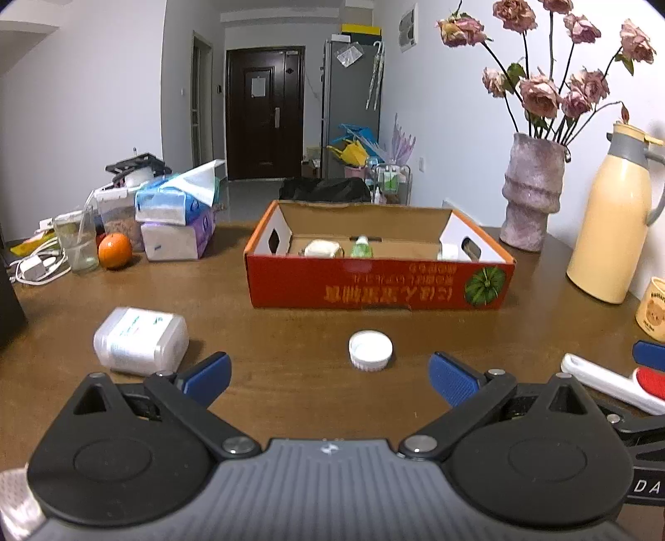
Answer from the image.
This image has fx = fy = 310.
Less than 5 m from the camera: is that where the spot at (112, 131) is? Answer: yes
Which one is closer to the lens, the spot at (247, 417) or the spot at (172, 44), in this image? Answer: spot at (247, 417)
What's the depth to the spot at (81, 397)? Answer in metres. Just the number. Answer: 0.06
